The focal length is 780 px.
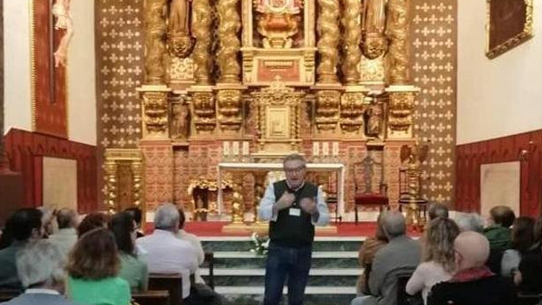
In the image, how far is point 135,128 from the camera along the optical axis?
1646 centimetres

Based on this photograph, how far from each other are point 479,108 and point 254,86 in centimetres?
431

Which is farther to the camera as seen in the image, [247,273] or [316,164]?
[316,164]

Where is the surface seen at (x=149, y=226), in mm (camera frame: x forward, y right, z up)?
(13178, -2052, -1254)

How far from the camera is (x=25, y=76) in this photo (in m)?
12.1

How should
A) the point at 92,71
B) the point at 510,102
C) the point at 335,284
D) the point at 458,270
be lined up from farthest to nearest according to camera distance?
1. the point at 92,71
2. the point at 510,102
3. the point at 335,284
4. the point at 458,270

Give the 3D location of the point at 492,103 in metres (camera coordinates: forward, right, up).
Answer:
(14.19, 3.99, 0.88)

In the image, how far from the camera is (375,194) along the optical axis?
46.6ft

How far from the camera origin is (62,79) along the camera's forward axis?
1425 centimetres

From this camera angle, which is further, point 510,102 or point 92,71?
point 92,71

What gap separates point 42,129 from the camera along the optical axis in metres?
12.9

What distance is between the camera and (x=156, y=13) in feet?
51.3

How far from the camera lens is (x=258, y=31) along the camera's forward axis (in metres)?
15.5

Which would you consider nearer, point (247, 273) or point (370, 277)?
point (370, 277)

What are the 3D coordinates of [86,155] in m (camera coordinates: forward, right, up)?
(15.64, -3.69, -0.05)

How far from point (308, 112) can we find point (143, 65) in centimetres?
368

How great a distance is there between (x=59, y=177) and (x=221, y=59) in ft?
12.8

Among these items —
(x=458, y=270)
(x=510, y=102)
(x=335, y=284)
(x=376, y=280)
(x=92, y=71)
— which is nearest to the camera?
(x=458, y=270)

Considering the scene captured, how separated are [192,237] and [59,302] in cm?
355

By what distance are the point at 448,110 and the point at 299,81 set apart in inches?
133

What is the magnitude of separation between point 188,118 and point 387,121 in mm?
3966

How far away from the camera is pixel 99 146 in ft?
53.5

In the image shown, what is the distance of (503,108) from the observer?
13603 millimetres
